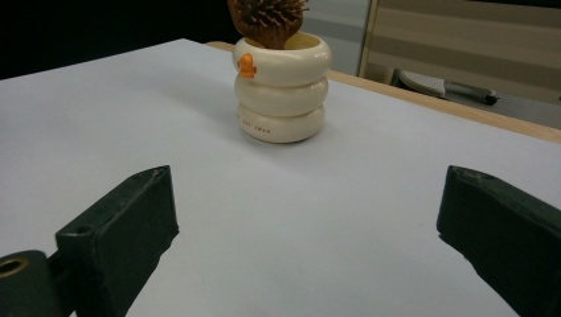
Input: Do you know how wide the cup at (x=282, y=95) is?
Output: 9.6 centimeters
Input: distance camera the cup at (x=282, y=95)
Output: 28.0 centimeters
